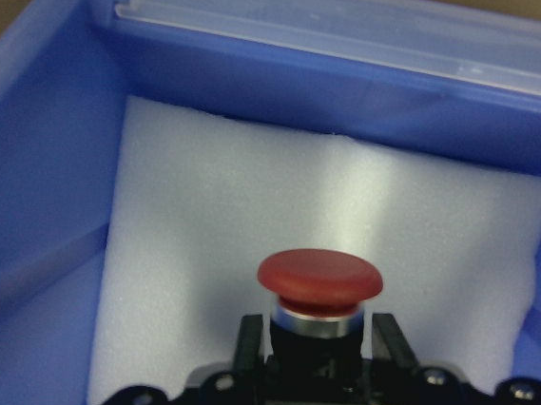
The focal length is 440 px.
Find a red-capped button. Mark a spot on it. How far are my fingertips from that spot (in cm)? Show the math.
Where the fingertips would meet: at (316, 339), depth ~ 16.0 cm
Red-capped button: at (318, 282), depth ~ 13.9 cm
Ahead = object depth - fingertip depth = 13.9 - 16.0 = -2.1 cm
Right of the fingertips ~ -0.1 cm
Down from the fingertips ~ -2.6 cm
Total distance = sqrt(ahead**2 + right**2 + down**2) = sqrt((-2.1)**2 + (-0.1)**2 + (-2.6)**2) = 3.3 cm
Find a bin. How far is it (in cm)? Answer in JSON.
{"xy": [280, 49], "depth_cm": 13.3}
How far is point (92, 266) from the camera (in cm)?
17.4
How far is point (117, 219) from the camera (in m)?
0.179
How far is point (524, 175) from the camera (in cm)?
17.4
